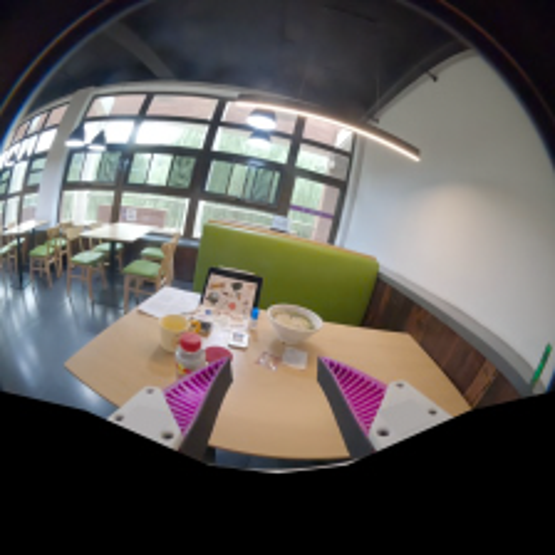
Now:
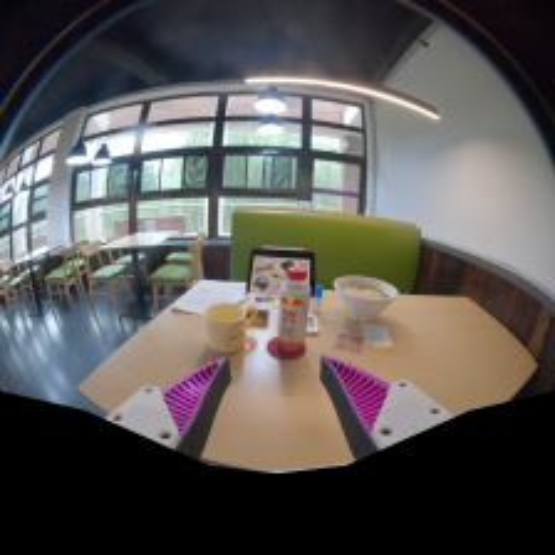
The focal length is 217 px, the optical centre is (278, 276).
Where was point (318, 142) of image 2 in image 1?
[304, 160]
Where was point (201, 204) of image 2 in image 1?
[183, 202]
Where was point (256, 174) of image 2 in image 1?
[238, 183]
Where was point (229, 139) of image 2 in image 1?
[219, 145]
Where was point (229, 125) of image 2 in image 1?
[222, 130]
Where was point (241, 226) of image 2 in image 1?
[209, 239]
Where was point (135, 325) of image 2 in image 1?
[104, 312]
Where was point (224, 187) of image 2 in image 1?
[206, 190]
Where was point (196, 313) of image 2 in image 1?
[156, 317]
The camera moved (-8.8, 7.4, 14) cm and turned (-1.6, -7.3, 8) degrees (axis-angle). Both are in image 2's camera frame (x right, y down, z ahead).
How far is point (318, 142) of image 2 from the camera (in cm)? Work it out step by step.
In image 1: (304, 160)
Lens distortion: too large to triangulate
Estimated depth ≈ 273.2 cm
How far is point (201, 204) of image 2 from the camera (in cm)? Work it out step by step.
In image 1: (183, 202)
Lens distortion: too large to triangulate
Estimated depth ≈ 297.7 cm
